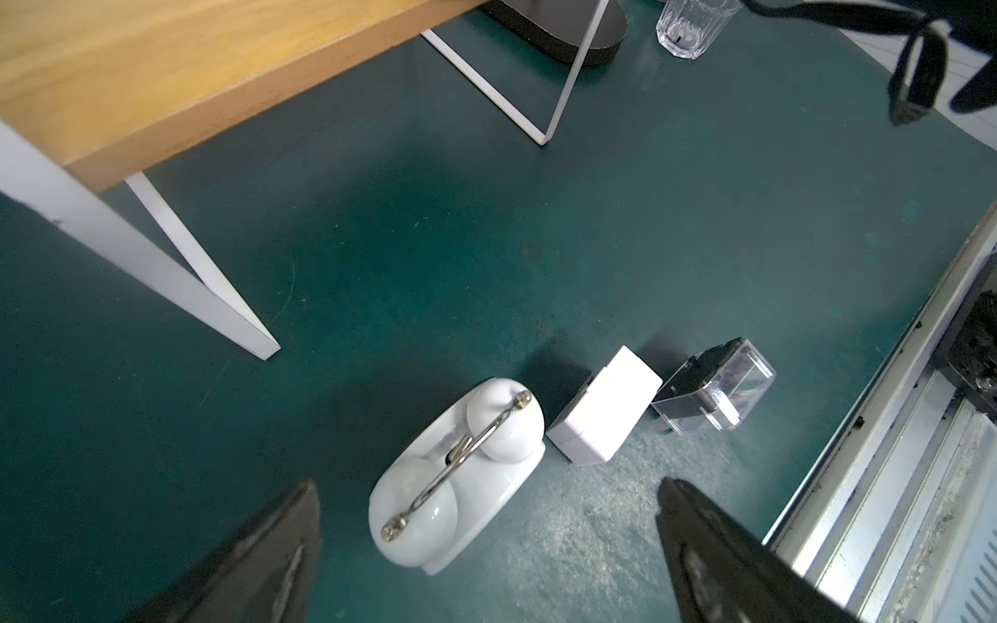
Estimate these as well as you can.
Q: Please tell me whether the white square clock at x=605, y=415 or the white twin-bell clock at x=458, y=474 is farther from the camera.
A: white square clock
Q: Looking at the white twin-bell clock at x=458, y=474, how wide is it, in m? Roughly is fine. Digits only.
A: 0.05
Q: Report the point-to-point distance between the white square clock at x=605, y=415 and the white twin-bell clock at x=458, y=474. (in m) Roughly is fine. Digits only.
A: 0.09
